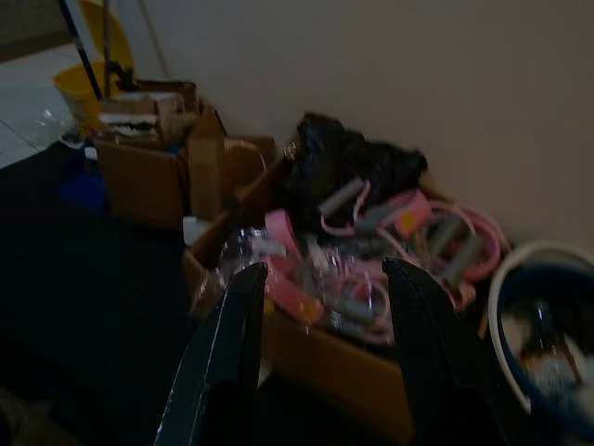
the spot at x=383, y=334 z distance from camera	22.4 inches
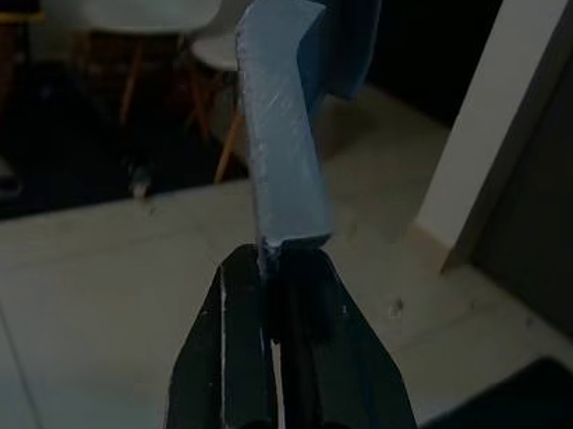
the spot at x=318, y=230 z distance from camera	3.5 inches
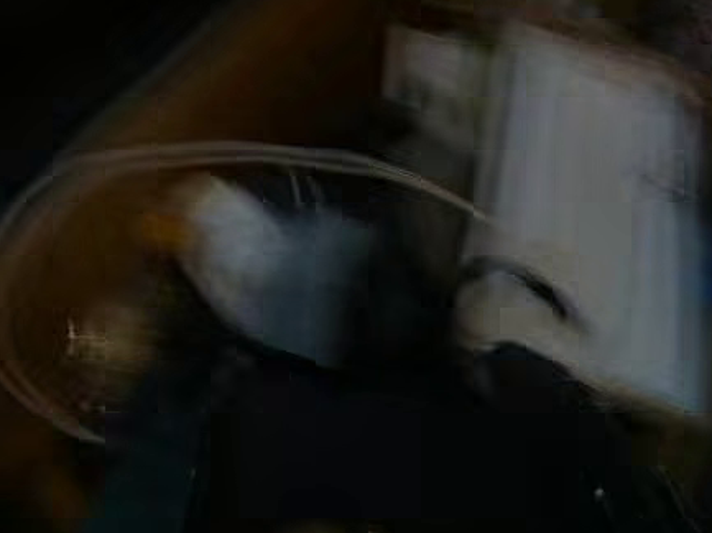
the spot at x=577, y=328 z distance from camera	11.6 inches
